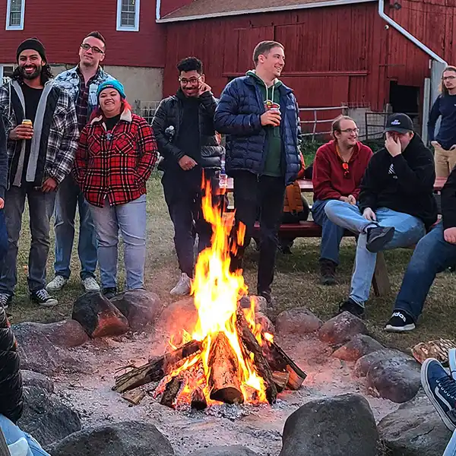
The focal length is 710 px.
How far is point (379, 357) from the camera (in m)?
4.551
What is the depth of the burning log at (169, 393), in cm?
407.8
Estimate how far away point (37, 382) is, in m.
4.020
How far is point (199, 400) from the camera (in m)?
3.982
